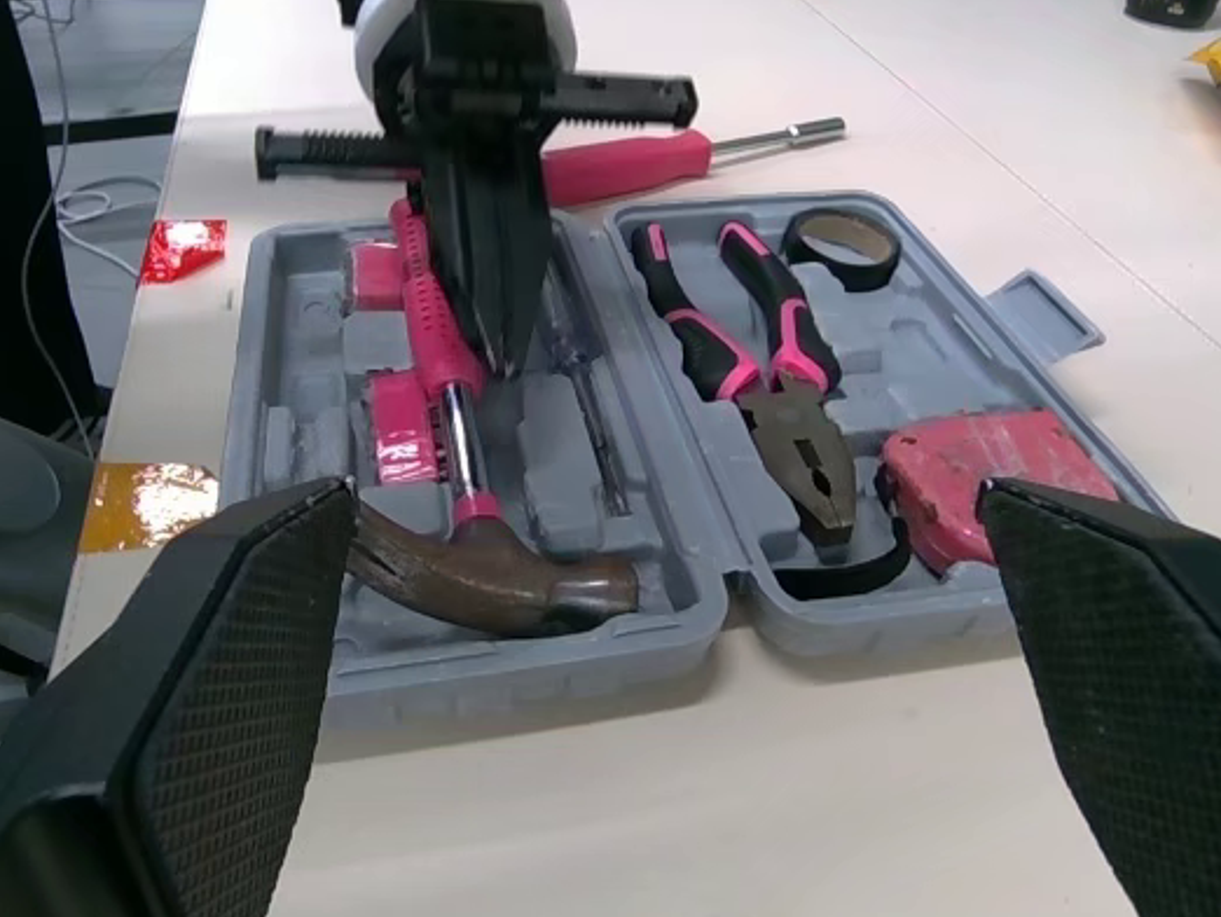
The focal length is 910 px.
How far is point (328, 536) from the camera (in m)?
0.093
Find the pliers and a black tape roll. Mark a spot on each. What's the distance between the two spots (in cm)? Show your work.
Pliers: pixel (801, 443), depth ≈ 26.3 cm
Black tape roll: pixel (819, 228), depth ≈ 35.4 cm
Difference in the image plane ≈ 8.6 cm
Depth difference = 35.4 − 26.3 = 9.1 cm
Total distance = √(difference in the image plane² + depth difference²) = √(8.6² + 9.1²) = 12.5 cm
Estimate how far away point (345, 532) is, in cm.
9.9
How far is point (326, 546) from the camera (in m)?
0.092
